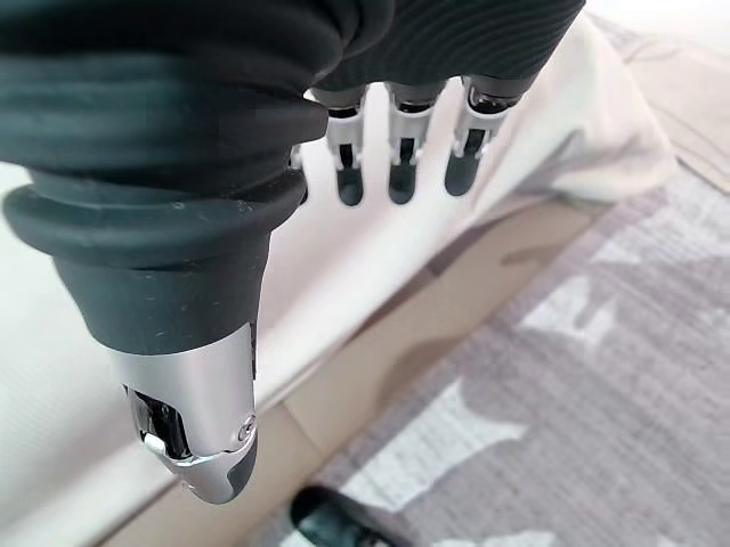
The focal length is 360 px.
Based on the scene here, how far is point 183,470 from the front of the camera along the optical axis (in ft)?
0.272

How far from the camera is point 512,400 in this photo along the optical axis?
2.073 ft

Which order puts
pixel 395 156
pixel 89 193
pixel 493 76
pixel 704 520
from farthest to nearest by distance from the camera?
1. pixel 704 520
2. pixel 395 156
3. pixel 493 76
4. pixel 89 193

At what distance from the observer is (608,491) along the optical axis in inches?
22.07

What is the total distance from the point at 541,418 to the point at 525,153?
448 mm

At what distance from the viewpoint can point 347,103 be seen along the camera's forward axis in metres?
0.127

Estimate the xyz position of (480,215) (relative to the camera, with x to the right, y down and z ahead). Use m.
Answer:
(0.164, -0.094, 0.447)

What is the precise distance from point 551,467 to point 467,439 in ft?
0.440

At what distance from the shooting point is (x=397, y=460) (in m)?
0.595

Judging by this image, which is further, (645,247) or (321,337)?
(645,247)

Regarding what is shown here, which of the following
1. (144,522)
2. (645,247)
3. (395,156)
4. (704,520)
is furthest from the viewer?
(645,247)

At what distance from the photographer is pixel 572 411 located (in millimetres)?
623

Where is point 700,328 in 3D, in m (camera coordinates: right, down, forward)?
(0.643, 0.068, 0.654)

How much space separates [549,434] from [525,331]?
0.180 metres

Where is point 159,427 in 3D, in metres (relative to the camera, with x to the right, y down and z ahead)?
(-0.040, 0.029, 0.077)

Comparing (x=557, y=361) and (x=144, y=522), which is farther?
(x=557, y=361)

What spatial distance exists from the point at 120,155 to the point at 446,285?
428 millimetres

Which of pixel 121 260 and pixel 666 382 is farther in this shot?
pixel 666 382

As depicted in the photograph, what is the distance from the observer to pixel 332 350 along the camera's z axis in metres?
0.397

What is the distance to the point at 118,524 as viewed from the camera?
33.4cm

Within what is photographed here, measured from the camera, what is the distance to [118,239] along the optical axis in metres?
0.054

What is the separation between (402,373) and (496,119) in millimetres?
324

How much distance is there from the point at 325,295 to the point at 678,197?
85.4 cm
